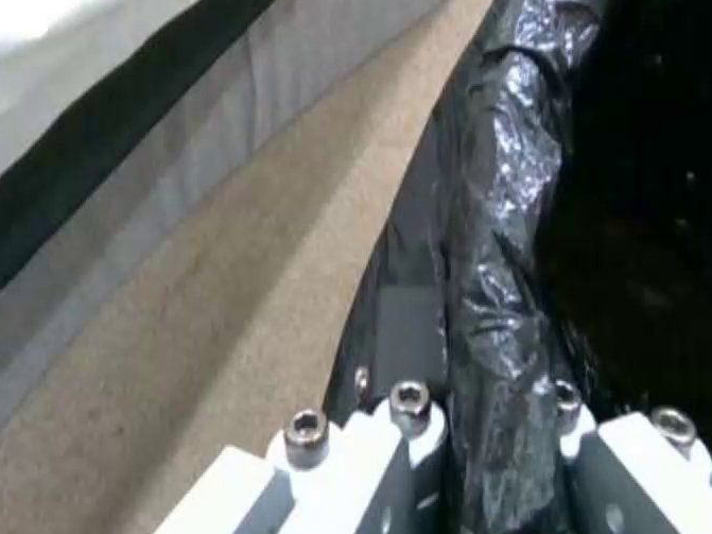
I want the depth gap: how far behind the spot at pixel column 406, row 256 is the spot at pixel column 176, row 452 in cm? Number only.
35.9

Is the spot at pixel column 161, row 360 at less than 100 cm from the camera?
Yes.

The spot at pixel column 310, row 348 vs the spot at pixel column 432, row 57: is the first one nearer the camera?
Yes.

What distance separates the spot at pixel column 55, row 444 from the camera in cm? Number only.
48.7

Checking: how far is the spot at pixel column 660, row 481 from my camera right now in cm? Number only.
7.1

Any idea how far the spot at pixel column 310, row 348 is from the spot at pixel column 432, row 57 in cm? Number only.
42.5

